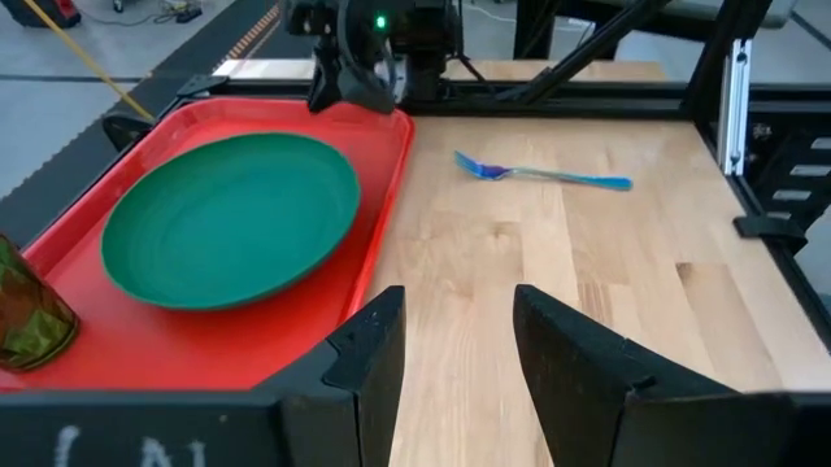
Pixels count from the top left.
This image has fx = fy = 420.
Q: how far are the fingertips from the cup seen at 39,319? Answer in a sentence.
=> I'd put it at 39.6 centimetres.
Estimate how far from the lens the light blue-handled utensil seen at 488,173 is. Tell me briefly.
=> Looks like 49.0 centimetres.
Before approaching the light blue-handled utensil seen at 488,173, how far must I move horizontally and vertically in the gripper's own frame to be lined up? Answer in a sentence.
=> It's 7.0 centimetres to the right and 4.1 centimetres down in the gripper's frame.
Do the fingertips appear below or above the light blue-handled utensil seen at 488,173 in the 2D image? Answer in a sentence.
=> In the 2D image, the fingertips are below the light blue-handled utensil seen at 488,173.
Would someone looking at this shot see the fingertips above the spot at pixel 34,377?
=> Yes.
